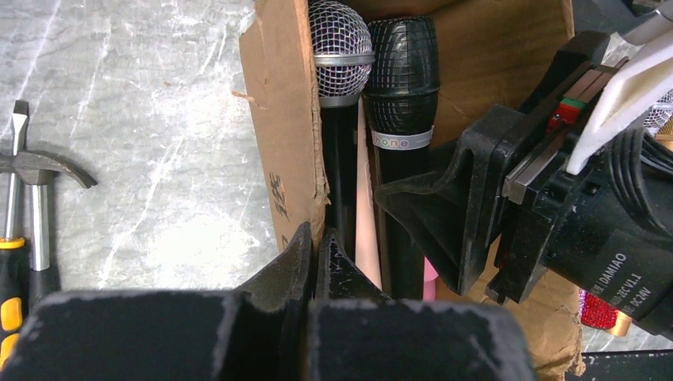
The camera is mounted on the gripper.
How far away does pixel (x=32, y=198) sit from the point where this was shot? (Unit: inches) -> 9.4 in
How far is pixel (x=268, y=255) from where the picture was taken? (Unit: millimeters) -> 292 mm
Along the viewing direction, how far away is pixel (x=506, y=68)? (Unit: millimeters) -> 197 mm
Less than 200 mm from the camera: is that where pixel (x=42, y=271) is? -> no
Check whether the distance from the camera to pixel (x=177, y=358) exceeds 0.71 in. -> yes
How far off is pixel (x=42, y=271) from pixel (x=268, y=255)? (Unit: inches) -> 6.5 in
